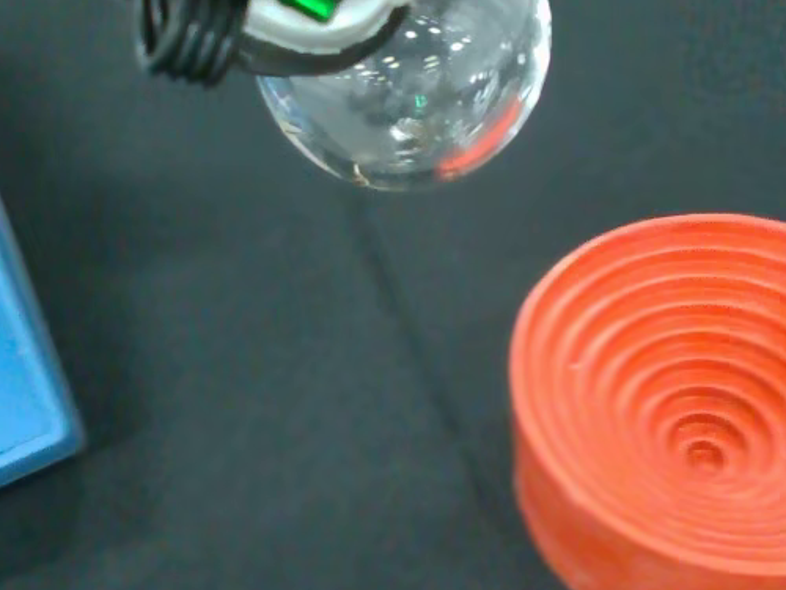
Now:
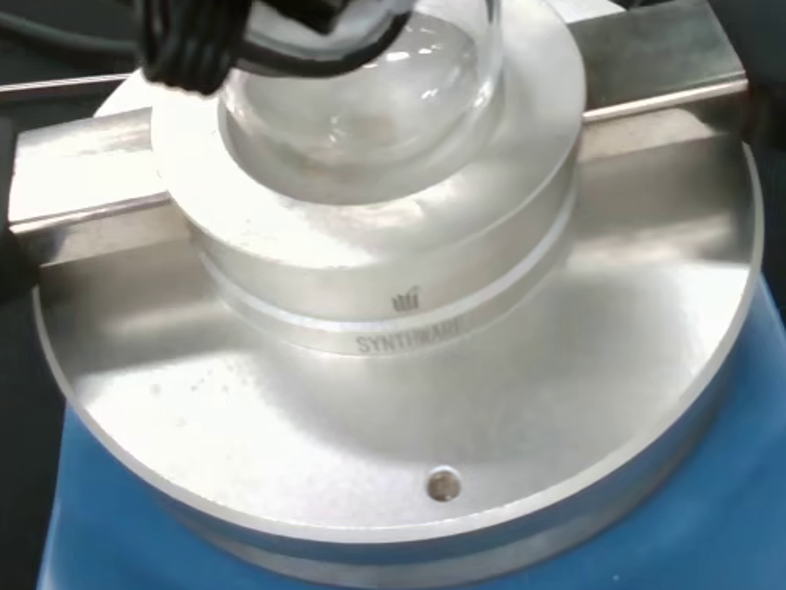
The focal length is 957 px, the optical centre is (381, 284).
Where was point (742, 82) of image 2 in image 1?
out of view
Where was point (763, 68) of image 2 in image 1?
out of view
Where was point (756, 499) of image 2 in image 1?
out of view
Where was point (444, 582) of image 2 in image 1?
out of view
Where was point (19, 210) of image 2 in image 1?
out of view
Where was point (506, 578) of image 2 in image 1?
out of view
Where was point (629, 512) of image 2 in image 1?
out of view
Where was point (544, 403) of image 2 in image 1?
out of view
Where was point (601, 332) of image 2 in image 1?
out of view
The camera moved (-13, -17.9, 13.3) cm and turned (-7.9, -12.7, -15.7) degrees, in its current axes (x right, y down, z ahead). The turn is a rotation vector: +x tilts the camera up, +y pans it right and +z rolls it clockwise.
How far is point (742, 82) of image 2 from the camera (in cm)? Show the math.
Same point in image 1: out of view, so can't triangulate
Estimated depth ≈ 16.6 cm
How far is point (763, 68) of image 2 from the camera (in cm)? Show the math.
Same point in image 1: out of view, so can't triangulate
Estimated depth ≈ 16.5 cm
